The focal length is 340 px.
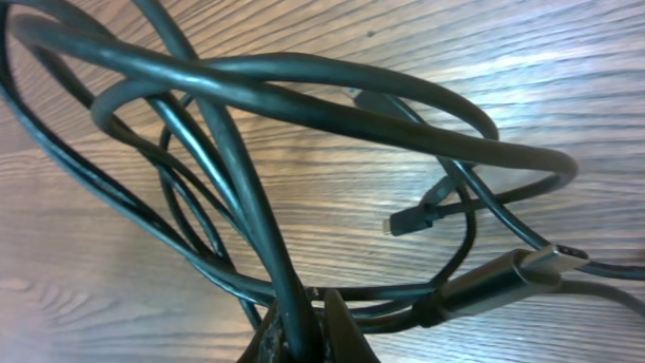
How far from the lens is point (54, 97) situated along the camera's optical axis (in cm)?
36.5

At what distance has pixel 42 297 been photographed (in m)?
0.407

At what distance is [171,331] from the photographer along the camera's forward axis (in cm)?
30.0

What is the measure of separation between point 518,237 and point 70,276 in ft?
1.429

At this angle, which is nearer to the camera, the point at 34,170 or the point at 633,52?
the point at 633,52

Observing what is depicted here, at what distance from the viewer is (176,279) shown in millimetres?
292

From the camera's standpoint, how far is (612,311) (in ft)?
0.513

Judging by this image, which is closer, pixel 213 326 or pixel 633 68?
pixel 633 68

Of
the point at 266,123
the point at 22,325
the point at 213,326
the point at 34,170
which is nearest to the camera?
the point at 266,123

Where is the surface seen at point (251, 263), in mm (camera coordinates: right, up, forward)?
(-52, -60, 252)

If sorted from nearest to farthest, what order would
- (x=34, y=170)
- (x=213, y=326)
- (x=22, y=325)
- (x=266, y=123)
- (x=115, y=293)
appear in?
(x=266, y=123), (x=213, y=326), (x=115, y=293), (x=34, y=170), (x=22, y=325)

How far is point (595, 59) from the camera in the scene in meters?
0.153

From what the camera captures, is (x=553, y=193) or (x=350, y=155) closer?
(x=553, y=193)

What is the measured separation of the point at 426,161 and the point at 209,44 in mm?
184

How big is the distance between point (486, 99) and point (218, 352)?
0.265 meters

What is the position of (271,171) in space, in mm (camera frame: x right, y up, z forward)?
(-36, 7, 239)

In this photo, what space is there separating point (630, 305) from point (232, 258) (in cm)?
23.3

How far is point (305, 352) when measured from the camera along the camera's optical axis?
6.3 centimetres

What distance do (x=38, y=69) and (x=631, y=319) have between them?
542 millimetres

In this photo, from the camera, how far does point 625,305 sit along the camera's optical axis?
0.154m

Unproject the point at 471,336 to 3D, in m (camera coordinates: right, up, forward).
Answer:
(0.081, -0.083, 0.185)

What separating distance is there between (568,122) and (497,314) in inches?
3.99

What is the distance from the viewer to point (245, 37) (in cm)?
24.1
